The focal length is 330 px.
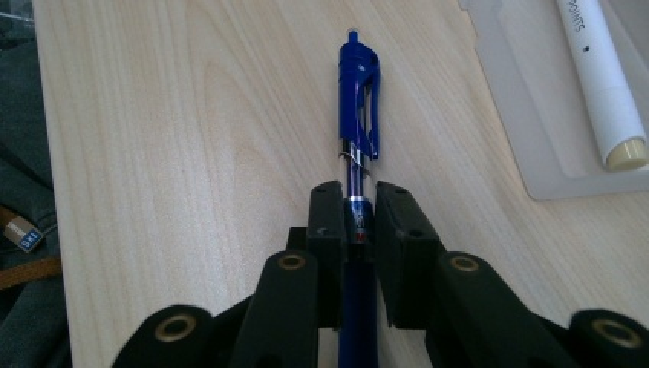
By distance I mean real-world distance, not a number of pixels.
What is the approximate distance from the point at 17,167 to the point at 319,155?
219 millimetres

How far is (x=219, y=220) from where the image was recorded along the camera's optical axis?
4.59 inches

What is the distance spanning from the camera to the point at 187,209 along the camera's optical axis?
0.388ft

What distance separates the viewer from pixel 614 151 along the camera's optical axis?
0.11 meters

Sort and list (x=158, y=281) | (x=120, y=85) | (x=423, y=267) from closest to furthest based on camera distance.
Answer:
(x=423, y=267) < (x=158, y=281) < (x=120, y=85)

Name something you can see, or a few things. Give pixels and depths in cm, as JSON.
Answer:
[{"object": "blue pen", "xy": [358, 100], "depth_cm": 10.8}, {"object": "frosted plastic case", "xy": [536, 138], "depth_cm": 12.7}, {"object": "white marker", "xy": [600, 77], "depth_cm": 12.2}]

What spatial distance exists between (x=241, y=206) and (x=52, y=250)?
0.16m

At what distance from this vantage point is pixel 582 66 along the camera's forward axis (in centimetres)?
12.9

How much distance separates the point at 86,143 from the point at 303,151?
0.278 ft

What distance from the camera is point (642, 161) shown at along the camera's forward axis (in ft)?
0.36

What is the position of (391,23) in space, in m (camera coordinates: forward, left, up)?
(0.150, -0.030, 0.072)

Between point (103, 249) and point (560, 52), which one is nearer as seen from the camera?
point (103, 249)

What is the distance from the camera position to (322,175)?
0.12m

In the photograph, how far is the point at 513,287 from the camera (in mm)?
107

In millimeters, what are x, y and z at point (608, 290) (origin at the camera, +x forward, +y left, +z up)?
(106, -91, -34)

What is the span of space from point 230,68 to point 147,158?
51 mm

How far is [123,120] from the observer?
13.2 cm

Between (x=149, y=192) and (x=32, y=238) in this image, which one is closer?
(x=149, y=192)
